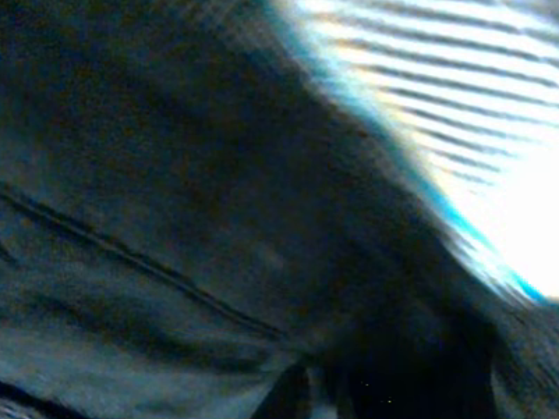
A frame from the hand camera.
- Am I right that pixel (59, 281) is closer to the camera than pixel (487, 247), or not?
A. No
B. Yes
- A
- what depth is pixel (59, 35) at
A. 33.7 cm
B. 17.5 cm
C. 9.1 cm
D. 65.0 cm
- C
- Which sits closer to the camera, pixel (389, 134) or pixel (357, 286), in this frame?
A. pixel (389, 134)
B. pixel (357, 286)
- A
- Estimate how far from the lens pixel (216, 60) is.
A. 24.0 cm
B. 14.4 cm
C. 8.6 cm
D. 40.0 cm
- C
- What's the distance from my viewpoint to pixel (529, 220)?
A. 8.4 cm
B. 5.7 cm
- A
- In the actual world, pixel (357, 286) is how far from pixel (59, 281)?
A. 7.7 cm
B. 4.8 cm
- A
